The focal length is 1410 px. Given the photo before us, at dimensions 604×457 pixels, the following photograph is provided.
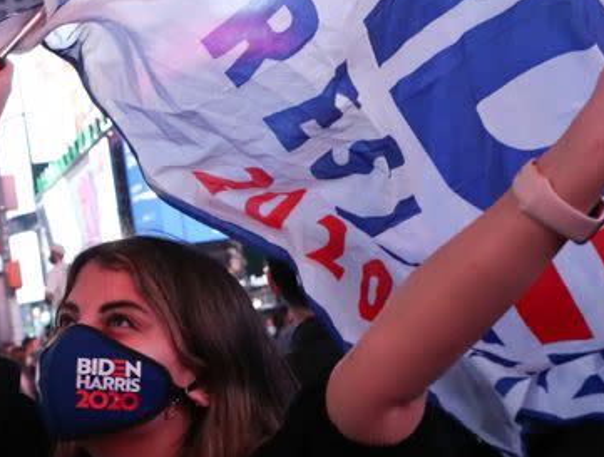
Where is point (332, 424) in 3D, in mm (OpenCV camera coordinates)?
(45, 294, 2123)

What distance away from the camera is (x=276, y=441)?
2.29 m

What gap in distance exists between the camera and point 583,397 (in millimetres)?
3543

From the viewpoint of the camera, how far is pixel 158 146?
3756 mm

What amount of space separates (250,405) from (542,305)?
103 cm

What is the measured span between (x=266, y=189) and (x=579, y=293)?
0.83 m

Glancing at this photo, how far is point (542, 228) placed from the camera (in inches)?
72.0

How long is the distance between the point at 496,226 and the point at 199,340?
0.97 m

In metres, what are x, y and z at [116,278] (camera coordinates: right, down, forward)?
(-0.36, 0.10, 2.73)

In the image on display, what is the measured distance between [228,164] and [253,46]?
0.31 m

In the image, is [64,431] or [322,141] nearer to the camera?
[64,431]

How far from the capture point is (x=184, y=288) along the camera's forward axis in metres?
2.73

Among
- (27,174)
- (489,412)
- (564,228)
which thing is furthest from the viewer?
(27,174)

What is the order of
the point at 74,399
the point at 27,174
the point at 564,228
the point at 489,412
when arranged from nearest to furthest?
the point at 564,228 < the point at 74,399 < the point at 489,412 < the point at 27,174

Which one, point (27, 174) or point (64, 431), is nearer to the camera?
point (64, 431)

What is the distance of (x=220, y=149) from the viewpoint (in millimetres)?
3717

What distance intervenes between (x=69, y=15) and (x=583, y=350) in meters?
1.54

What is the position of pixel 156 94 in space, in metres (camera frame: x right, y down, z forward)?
(-0.39, -0.36, 3.77)

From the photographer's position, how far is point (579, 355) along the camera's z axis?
350cm

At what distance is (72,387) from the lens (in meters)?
2.55

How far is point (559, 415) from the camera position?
3.51 m

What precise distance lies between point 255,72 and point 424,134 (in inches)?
18.9

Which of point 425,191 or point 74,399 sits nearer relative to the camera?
point 74,399
